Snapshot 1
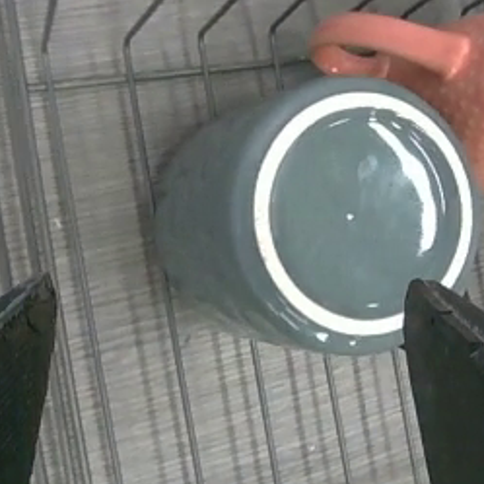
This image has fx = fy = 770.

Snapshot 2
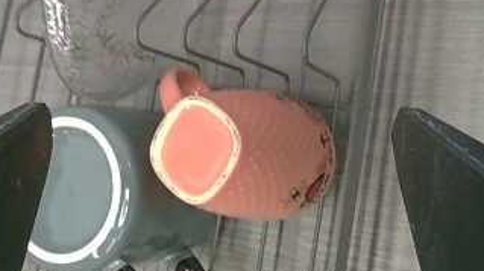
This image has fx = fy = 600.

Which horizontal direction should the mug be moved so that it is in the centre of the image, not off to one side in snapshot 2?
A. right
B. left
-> A
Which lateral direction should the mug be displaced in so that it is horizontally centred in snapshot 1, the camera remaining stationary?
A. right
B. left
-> B
